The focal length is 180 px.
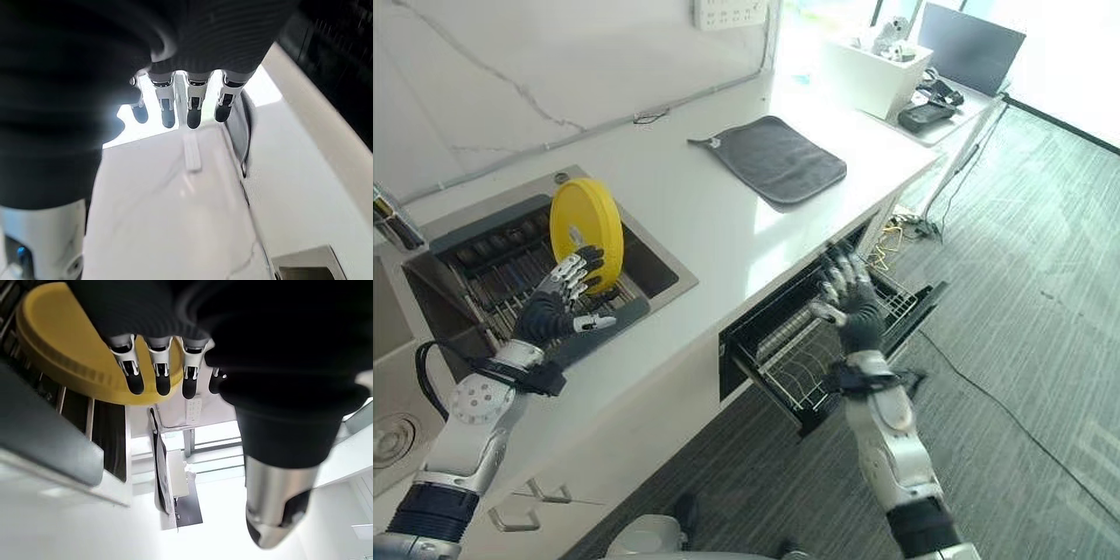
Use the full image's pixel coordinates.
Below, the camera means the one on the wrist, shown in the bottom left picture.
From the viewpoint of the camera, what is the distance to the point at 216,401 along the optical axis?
885 millimetres

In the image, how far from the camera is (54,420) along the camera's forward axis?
0.314 feet

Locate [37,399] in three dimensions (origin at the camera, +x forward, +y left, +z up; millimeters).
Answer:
(85, 71, 14)

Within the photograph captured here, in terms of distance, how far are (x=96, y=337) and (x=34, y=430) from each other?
0.164 meters

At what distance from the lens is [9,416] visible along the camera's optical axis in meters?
0.071

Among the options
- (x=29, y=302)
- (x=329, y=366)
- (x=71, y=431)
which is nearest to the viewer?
(x=329, y=366)

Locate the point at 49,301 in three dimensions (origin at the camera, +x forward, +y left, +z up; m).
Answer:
(0.188, 0.145, 0.134)

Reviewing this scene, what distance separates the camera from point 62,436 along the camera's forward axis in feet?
0.334

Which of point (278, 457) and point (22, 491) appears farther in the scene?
point (22, 491)

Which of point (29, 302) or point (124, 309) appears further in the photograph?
point (29, 302)

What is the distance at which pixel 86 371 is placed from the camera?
16.7 centimetres

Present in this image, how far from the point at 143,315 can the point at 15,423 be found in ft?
0.220

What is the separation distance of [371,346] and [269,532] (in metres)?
0.072

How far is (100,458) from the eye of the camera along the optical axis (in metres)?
0.148

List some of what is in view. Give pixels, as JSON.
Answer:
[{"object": "yellow plate", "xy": [64, 356]}]

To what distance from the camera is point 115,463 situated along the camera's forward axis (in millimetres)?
210

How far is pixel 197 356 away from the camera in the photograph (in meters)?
0.127

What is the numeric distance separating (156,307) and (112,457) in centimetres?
18.5
